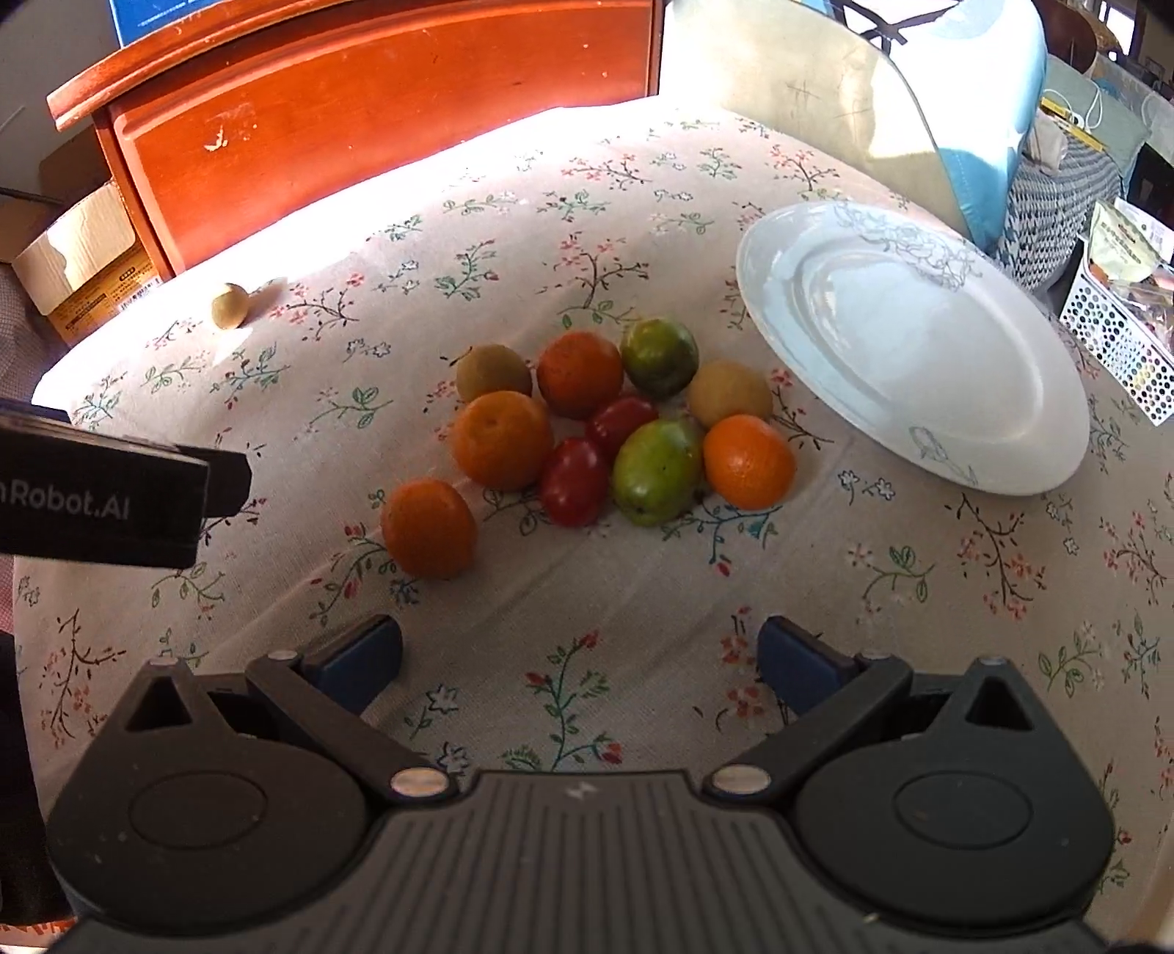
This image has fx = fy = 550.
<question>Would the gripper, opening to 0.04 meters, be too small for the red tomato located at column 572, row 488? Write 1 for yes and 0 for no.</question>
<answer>0</answer>
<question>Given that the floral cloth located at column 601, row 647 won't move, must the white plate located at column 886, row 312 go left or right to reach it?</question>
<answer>left</answer>
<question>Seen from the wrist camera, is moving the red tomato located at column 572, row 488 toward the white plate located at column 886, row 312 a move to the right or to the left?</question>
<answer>right</answer>
